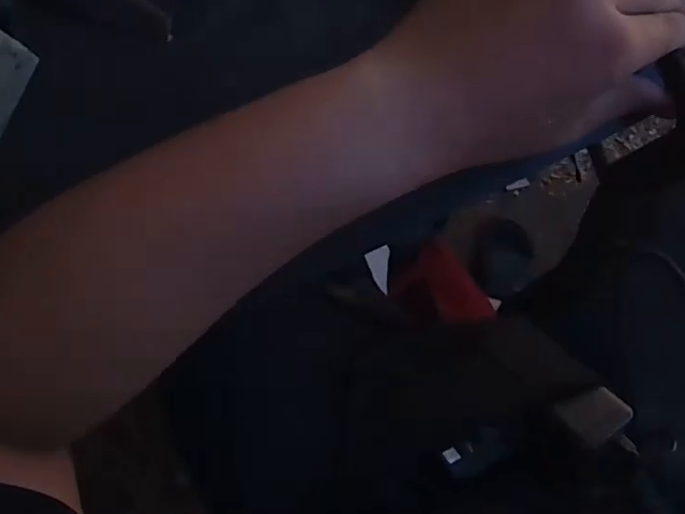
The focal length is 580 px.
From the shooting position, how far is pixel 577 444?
35.7cm

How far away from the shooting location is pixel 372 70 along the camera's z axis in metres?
0.200

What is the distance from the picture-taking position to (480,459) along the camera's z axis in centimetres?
36.8

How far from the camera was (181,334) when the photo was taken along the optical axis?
230 mm

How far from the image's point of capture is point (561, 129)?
0.207 metres

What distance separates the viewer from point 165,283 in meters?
0.224

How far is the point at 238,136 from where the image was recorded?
0.210 metres
